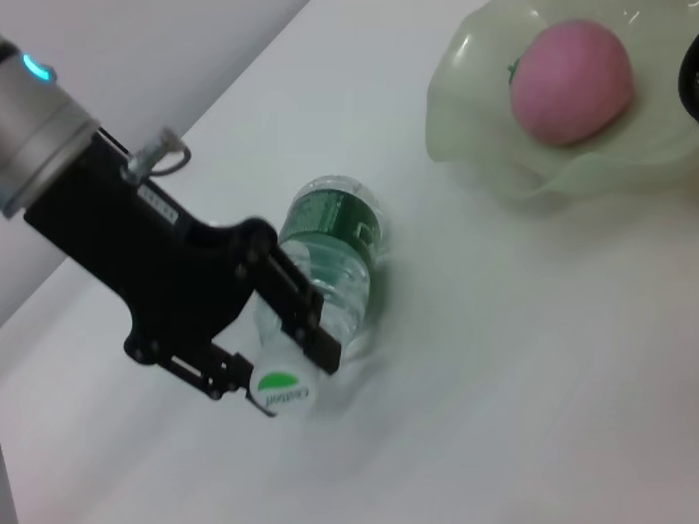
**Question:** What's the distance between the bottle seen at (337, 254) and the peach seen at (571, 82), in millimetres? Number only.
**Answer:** 151

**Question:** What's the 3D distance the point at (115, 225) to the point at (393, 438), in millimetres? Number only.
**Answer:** 175

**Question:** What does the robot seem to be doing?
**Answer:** Grasping a bottle

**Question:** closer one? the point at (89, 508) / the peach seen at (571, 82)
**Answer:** peach seen at (571, 82)

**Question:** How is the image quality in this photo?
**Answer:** The photo is bright but somewhat soft and blurry, especially on the gripper.

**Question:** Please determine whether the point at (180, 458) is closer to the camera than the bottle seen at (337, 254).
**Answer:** Nope.

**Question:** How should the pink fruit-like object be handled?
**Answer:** Gently, without squeezing hard

